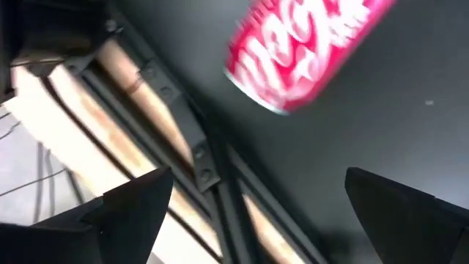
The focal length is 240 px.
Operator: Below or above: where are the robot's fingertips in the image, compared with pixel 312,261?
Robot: Above
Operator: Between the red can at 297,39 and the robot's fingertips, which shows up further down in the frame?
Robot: The robot's fingertips
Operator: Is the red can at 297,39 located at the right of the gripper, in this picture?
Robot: Yes
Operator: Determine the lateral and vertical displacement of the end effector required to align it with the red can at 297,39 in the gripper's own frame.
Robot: Right by 1.0 inches, up by 2.4 inches
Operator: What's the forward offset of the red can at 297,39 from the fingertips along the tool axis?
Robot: 2.0 inches
